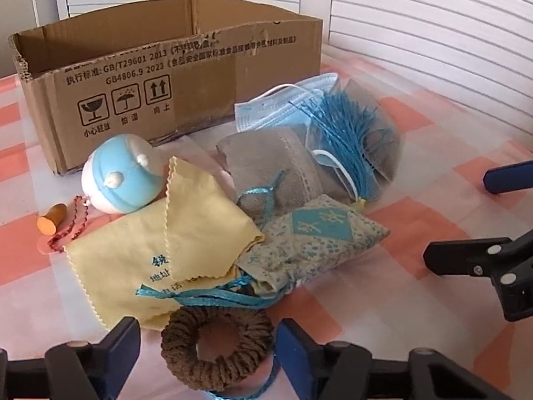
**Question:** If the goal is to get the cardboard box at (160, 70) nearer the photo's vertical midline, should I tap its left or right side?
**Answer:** left

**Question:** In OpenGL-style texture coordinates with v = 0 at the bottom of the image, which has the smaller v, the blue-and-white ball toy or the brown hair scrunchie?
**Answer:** the brown hair scrunchie

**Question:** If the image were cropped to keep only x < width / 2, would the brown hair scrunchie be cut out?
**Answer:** no

